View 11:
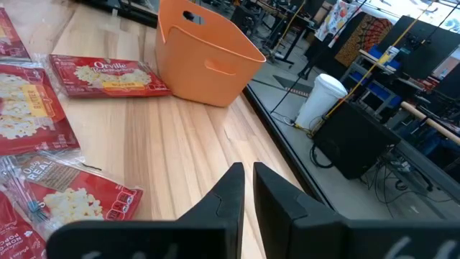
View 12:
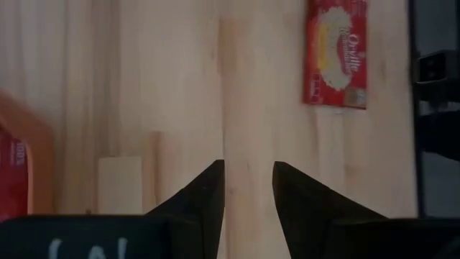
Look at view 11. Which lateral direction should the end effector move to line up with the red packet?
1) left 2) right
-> 1
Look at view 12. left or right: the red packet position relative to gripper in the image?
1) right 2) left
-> 1
